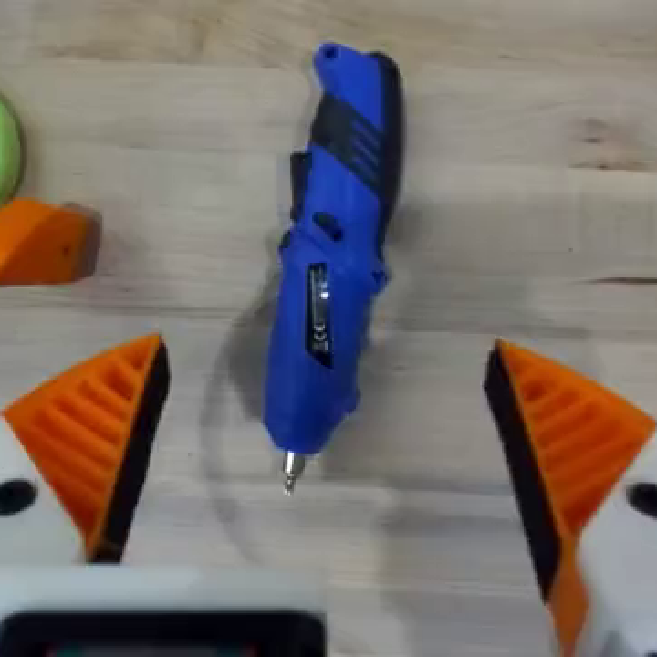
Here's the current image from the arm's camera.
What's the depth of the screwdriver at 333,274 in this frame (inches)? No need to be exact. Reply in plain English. Looking through the camera, the screwdriver at 333,274 is about 13 in away.
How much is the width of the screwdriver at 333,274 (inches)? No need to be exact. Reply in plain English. The estimated width of the screwdriver at 333,274 is 2 in.
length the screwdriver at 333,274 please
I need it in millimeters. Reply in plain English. Measured end to end, the screwdriver at 333,274 is approximately 214 mm.
